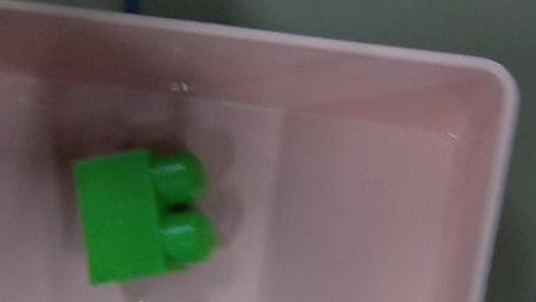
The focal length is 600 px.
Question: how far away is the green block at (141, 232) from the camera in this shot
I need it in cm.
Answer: roughly 29.3 cm

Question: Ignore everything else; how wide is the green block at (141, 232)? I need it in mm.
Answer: roughly 51 mm

